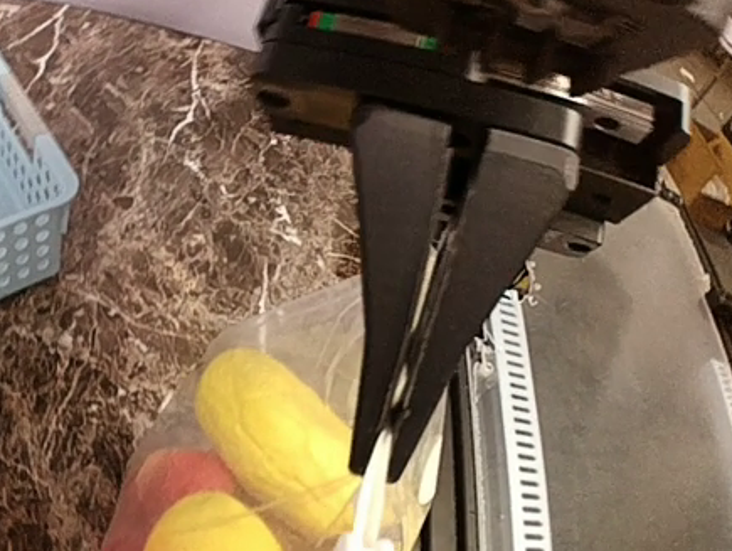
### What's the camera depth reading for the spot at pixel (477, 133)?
Somewhere near 11.4 centimetres.

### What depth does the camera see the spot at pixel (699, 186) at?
279.0 centimetres or so.

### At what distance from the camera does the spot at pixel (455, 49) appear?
It's about 11.2 centimetres away.

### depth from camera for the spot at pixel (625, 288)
Looks like 64.5 centimetres.

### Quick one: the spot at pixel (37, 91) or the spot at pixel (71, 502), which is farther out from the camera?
The spot at pixel (37, 91) is deeper.

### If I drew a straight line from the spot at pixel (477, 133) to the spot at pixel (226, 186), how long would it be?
Straight line: 39.5 centimetres.

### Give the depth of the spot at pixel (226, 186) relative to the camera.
Estimated at 48.0 centimetres.

